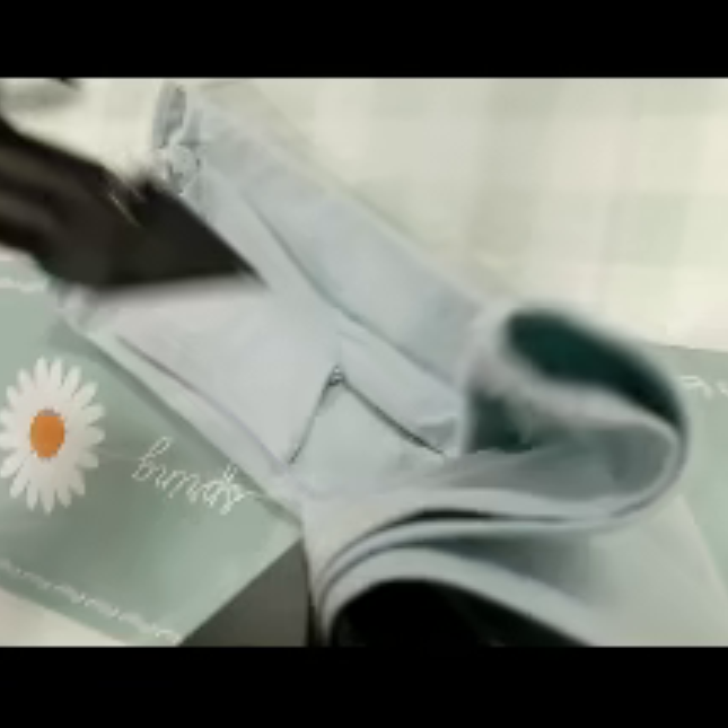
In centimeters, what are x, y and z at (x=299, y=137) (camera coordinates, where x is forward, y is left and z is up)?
(52.0, 4.3, 15.0)

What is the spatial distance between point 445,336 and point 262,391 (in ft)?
0.366

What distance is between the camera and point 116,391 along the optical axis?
0.493 metres

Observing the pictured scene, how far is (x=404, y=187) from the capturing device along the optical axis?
0.483 metres

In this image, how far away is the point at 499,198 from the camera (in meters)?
0.456

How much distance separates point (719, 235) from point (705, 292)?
29mm

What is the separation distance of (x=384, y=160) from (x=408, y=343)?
0.124 meters

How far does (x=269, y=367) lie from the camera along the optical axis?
459 mm

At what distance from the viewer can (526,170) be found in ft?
1.481

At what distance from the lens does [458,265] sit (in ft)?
1.514

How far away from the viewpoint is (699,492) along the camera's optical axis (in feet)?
1.276

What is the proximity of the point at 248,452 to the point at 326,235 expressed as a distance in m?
0.139

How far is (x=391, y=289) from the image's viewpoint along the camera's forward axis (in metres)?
0.454

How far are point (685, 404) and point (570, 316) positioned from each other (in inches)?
2.92

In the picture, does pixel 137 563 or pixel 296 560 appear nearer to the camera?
pixel 296 560

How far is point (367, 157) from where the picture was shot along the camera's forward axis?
49.7cm

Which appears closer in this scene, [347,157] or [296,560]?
[296,560]

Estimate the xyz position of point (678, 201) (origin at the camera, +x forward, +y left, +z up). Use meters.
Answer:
(0.414, -0.161, 0.083)

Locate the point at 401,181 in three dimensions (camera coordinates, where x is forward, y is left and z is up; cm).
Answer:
(48.5, -2.3, 11.2)

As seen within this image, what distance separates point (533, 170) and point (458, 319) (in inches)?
3.70
